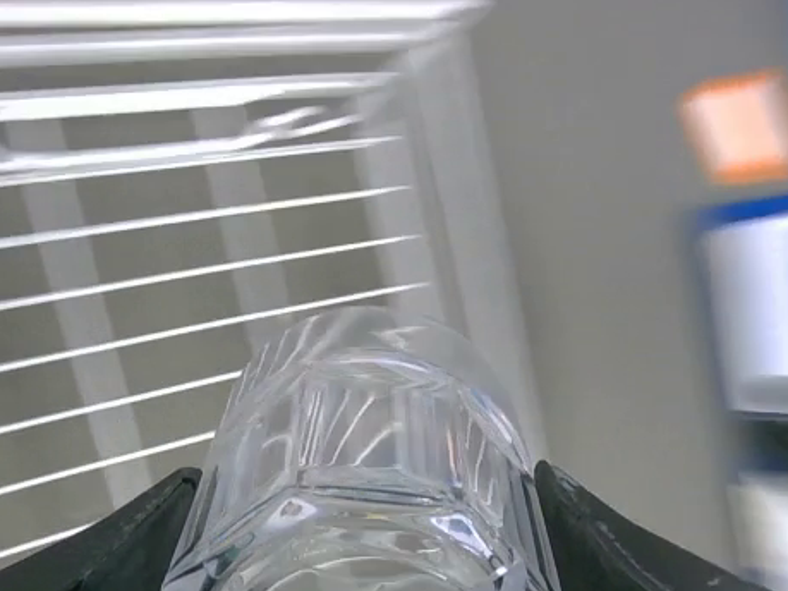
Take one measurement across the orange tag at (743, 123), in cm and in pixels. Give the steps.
Real span ≈ 8.2 cm
Edges: (734, 78), (755, 180)
Span in the image = sqrt((755 - 734)^2 + (180 - 78)^2) = 104 px
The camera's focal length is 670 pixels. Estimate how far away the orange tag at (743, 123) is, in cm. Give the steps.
Distance = focal length * real span / span in the image = 670 * 8.2 / 104 = 52.8 cm
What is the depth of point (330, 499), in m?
0.106
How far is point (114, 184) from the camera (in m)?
0.346
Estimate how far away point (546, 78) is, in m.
0.453
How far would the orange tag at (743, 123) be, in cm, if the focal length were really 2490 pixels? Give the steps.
Distance = focal length * real span / span in the image = 2490 * 8.2 / 104 = 196.3 cm
